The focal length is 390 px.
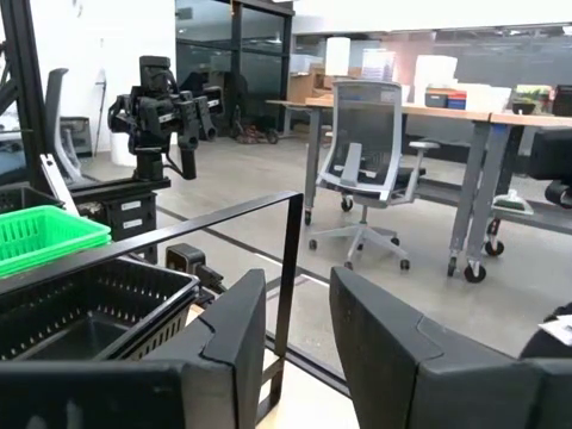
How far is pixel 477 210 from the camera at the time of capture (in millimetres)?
2276

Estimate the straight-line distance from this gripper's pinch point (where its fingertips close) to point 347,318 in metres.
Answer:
0.02

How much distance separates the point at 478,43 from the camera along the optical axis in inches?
151.88

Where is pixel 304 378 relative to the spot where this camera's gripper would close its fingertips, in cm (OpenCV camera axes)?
(1.3, 12.4, 23.0)

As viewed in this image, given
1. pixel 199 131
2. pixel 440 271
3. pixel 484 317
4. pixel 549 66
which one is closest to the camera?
pixel 199 131

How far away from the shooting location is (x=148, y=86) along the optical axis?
2.794 feet

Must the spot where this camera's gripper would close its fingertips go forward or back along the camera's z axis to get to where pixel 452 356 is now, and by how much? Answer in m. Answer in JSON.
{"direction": "back", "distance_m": 0.049}

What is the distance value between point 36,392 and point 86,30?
4.62 metres

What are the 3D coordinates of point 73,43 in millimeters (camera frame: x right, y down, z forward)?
(-2102, -1690, 3665)

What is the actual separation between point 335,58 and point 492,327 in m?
2.12

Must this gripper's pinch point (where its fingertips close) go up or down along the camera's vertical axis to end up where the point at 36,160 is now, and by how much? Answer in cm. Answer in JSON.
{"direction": "up", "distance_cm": 11.9}

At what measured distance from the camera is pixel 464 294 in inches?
85.61

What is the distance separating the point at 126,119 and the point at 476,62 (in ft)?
12.98

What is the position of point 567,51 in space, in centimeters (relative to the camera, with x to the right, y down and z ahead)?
(243.0, -140.7, 348.8)

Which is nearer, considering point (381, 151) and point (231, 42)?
point (381, 151)

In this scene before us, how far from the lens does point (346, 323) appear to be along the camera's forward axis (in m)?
0.09

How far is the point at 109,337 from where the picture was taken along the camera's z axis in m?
0.29

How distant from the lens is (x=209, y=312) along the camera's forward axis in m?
0.07

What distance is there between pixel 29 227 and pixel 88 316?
140 mm

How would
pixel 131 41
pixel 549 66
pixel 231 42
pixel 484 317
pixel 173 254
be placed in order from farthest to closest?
pixel 231 42 > pixel 131 41 > pixel 549 66 > pixel 484 317 > pixel 173 254

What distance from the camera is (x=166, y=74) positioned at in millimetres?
878

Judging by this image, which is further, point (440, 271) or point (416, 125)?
point (416, 125)

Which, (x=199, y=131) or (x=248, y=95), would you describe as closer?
(x=199, y=131)

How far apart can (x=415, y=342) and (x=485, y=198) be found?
2441 mm

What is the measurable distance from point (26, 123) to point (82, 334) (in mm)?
538

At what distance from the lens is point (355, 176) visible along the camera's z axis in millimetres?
2063

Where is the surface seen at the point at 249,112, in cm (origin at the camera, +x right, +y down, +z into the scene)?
(-48.3, -132.9, 503.6)
